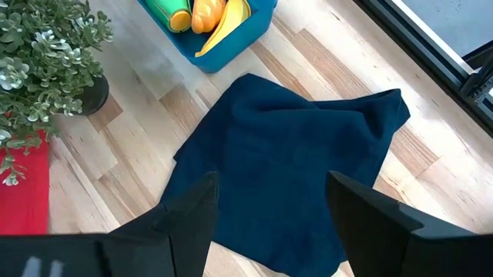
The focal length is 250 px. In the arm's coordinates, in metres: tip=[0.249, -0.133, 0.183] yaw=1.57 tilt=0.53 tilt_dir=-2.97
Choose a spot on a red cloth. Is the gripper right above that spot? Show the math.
Red cloth: at (25, 196)
Where the gripper would land: (276, 179)
Offset right in the picture ≈ -0.302 m
Offset up in the picture ≈ -0.022 m
Picture right, in the arm's axes = (cos(yaw), sin(yaw)) = (cos(1.57), sin(1.57)) = (0.001, 1.000)
Picture up, in the arm's axes = (-sin(yaw), cos(yaw)) = (-1.000, 0.001)
Move = offset right × picture right + offset up × picture up = -0.302 × (0.001, 1.000) + (-0.022) × (-1.000, 0.001) = (0.022, -0.302) m
New position = tip + move = (0.249, -0.133) + (0.022, -0.302) = (0.271, -0.435) m
Distance to move = √(0.022² + (-0.302)²) = 0.303 m
Lined up (within 0.02 m)? 0.303 ≥ 0.02, so no
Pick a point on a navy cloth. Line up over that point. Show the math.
Navy cloth: at (271, 138)
Where the gripper would land: (276, 179)
Offset right in the picture ≈ -0.005 m
Offset up in the picture ≈ 0.047 m
Picture right, in the arm's axes = (cos(yaw), sin(yaw)) = (cos(1.57), sin(1.57)) = (0.001, 1.000)
Picture up, in the arm's axes = (-sin(yaw), cos(yaw)) = (-1.000, 0.001)
Move = offset right × picture right + offset up × picture up = -0.005 × (0.001, 1.000) + 0.047 × (-1.000, 0.001) = (-0.047, -0.005) m
New position = tip + move = (0.249, -0.133) + (-0.047, -0.005) = (0.202, -0.138) m
Distance to move = √((-0.047)² + (-0.005)²) = 0.047 m
Already lined up (within 0.02 m)? 0.047 ≥ 0.02, so no
